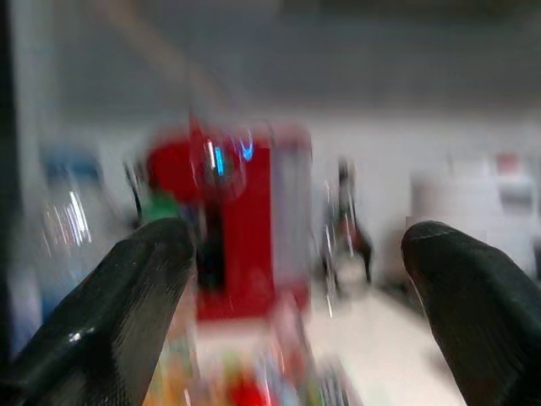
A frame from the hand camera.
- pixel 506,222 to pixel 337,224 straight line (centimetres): 26.4
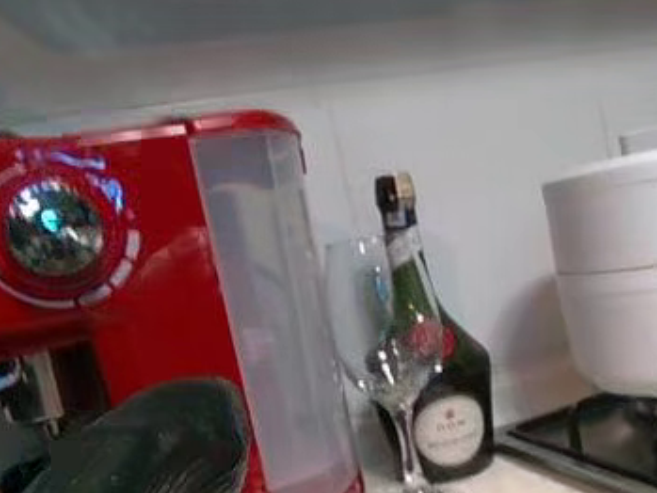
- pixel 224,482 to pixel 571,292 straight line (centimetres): 51.3
